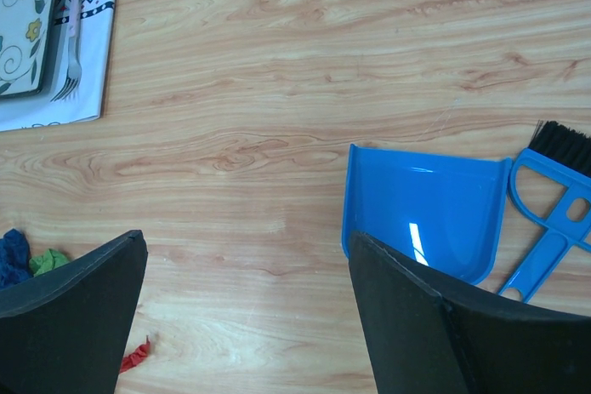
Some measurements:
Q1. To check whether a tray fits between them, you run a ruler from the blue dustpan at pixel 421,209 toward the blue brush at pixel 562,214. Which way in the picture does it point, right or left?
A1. Right

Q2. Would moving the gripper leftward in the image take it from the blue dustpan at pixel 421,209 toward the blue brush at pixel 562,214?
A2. No

